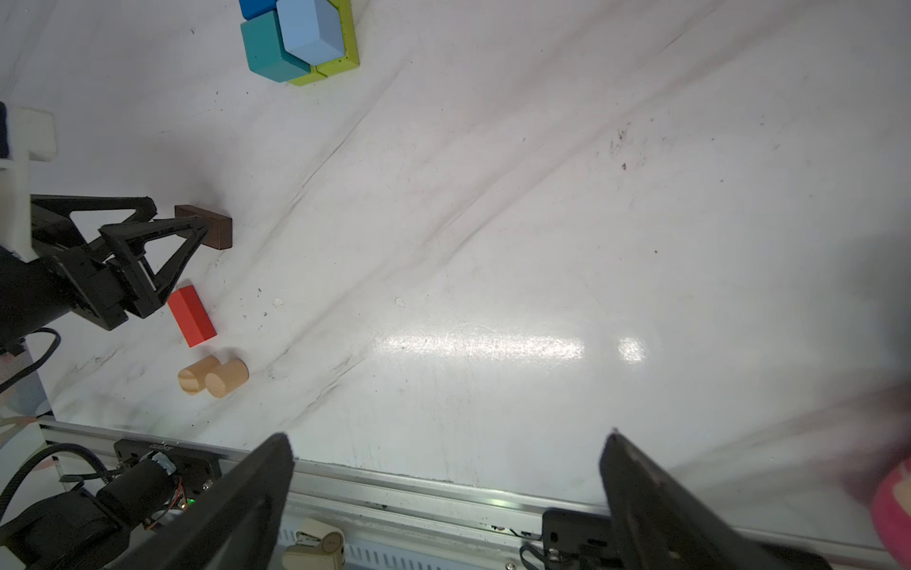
> Which way should the camera pan to bring the light-blue cube seen at (308, 18) to the centre of the view, left or right?
left
> Suppose a radar at the camera lens pinged once. Would the echo off the dark-brown block seen at (216, 240) arrive before the echo off the light-blue cube seen at (308, 18)?
no
> Suppose the dark-brown block seen at (216, 240) and the light-blue cube seen at (308, 18) were aligned directly in front of the lens, one behind the other. Which would hide the other, the light-blue cube seen at (308, 18) or the dark-brown block seen at (216, 240)?
the light-blue cube
